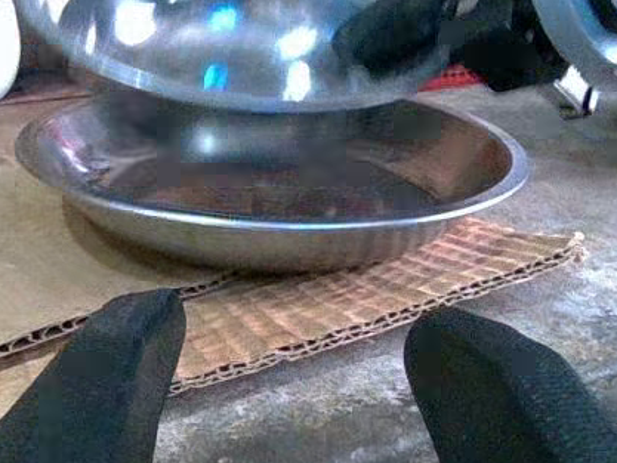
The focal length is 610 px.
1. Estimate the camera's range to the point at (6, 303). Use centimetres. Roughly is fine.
16 cm.
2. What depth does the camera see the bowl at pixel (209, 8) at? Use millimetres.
240 mm.
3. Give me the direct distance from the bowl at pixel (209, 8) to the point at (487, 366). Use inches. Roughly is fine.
8 in.
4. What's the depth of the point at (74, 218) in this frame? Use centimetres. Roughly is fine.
22 cm.
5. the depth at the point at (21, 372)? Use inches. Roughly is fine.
5 in.
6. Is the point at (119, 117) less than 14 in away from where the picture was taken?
Yes.
